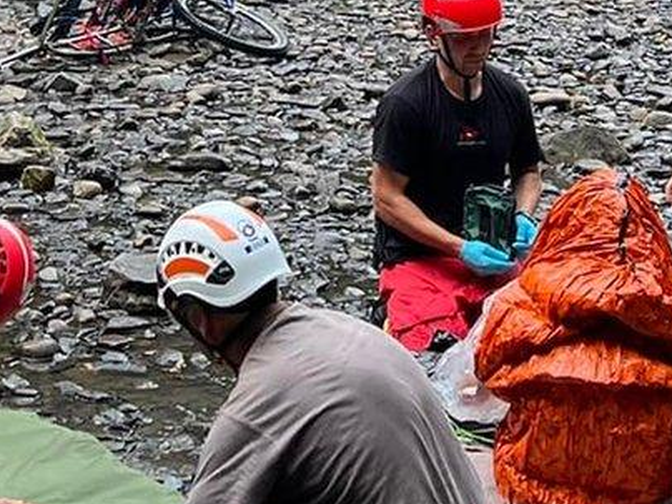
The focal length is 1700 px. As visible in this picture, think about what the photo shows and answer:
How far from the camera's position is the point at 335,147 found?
33.5ft

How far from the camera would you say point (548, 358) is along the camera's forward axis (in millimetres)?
5670

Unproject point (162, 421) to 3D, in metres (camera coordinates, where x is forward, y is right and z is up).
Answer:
(6.74, -0.69, -0.68)

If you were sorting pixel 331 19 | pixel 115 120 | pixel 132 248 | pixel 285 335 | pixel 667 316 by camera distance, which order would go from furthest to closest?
1. pixel 331 19
2. pixel 115 120
3. pixel 132 248
4. pixel 667 316
5. pixel 285 335

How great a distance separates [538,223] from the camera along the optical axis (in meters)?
7.82

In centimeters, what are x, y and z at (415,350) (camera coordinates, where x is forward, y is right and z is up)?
(685, 32, -40)

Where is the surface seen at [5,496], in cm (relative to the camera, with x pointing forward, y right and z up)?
(586, -115, -85)

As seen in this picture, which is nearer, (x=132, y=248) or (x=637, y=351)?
(x=637, y=351)

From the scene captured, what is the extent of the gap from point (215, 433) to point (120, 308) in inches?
147

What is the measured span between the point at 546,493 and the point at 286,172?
13.9 feet

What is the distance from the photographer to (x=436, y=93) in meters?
7.07

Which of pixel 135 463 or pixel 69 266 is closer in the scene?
pixel 135 463

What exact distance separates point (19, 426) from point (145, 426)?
1.81 ft

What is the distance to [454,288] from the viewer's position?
278 inches

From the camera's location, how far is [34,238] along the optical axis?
8629mm

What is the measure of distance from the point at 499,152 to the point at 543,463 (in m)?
1.79

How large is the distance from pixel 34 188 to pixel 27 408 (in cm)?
265

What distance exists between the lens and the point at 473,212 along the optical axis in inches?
278

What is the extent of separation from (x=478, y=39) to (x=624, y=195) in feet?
4.14

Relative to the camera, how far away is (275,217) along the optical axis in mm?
9017

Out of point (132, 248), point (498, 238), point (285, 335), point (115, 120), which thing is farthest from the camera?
point (115, 120)

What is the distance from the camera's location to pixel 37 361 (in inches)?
285

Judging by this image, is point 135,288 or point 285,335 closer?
point 285,335
